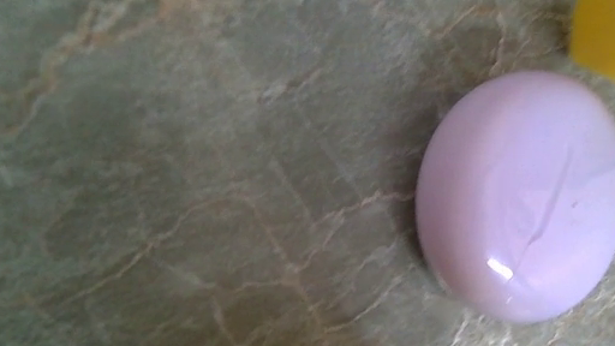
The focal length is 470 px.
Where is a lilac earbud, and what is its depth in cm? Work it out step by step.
Pixel: (524, 190)
Edges: (493, 315), (553, 74)
Apparent size = √((553 − 493)² + (315 − 74)²) = 248 px
Physical size ≈ 4.6 cm
Depth = focal length × physical size / apparent size = 470 × 4.6 / 248 = 8.7 cm
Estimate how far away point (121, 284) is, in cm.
7.0
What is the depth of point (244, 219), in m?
0.08
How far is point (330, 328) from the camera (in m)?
0.09
